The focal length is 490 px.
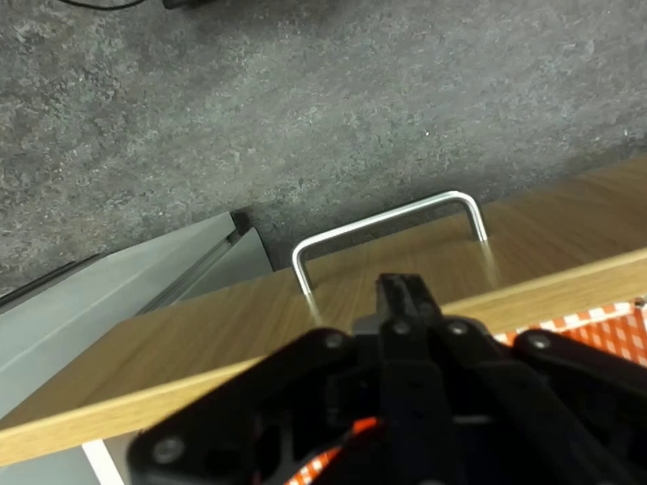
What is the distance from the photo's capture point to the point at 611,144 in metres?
0.95

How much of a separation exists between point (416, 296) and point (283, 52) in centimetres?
93.4

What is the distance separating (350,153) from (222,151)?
272 millimetres

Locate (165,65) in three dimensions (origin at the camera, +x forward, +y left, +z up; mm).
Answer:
(1023, 331, 370)

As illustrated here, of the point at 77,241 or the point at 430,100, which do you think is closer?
the point at 430,100

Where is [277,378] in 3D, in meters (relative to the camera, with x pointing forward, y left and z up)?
(0.106, 0.010, -0.029)

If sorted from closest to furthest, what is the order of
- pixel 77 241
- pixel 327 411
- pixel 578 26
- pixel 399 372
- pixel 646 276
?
pixel 399 372
pixel 327 411
pixel 646 276
pixel 578 26
pixel 77 241

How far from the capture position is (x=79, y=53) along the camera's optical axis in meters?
1.04

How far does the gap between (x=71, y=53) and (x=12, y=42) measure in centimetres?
14.0

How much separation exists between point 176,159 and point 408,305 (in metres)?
1.01

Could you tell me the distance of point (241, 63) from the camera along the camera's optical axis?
1003 millimetres

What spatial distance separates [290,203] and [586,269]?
0.88 metres

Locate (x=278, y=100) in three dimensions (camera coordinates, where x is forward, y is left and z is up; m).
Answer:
(1.011, 0.094, 0.292)

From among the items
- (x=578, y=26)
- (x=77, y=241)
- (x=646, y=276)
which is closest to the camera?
(x=646, y=276)

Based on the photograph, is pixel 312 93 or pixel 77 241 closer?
pixel 312 93

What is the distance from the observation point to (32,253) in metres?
1.17

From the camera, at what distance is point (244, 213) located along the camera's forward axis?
3.529ft

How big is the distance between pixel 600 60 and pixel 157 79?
2.831ft

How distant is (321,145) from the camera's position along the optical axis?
1020mm

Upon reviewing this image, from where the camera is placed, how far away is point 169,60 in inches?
40.15

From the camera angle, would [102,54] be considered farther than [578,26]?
Yes

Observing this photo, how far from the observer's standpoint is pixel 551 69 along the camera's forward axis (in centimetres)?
93.5

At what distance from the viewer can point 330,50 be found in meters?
0.98
